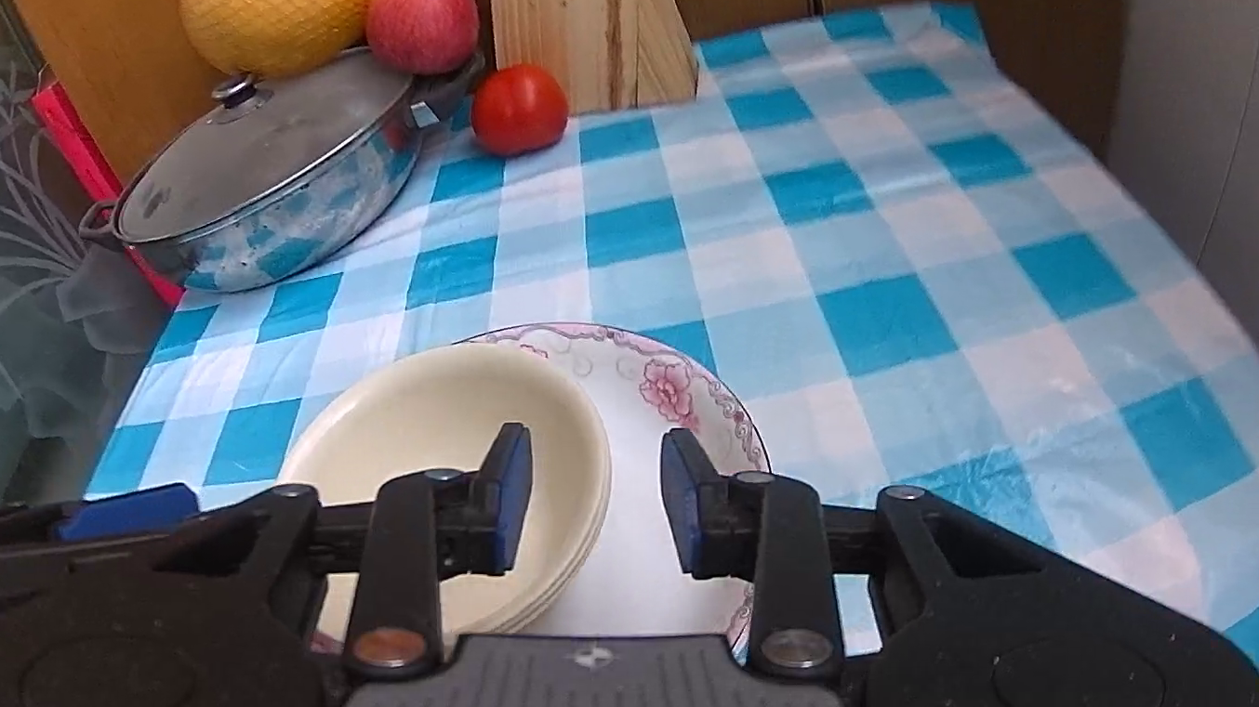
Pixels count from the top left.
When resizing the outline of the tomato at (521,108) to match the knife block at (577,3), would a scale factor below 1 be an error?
yes

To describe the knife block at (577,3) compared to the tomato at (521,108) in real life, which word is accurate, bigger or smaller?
bigger

